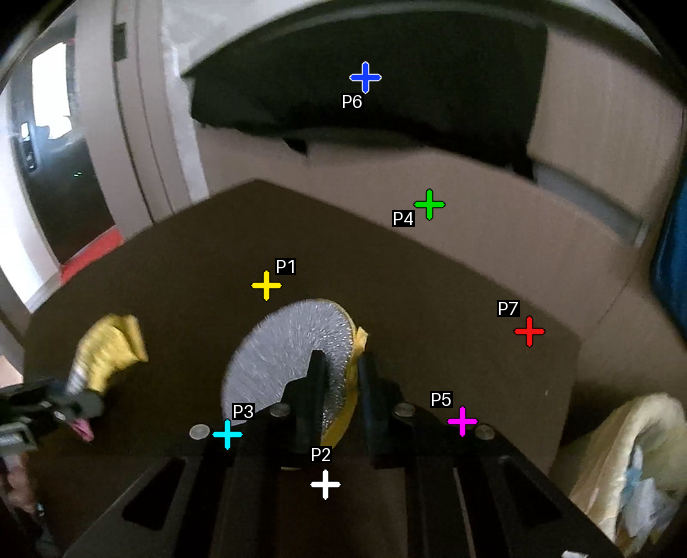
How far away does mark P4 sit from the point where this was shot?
272 millimeters

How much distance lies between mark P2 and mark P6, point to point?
342 millimeters

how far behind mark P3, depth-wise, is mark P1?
183 millimeters

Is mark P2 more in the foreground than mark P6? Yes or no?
yes

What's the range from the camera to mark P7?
207 millimeters

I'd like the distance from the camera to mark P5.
154 millimeters

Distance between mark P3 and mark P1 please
193 millimeters

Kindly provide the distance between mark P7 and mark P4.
173 millimeters

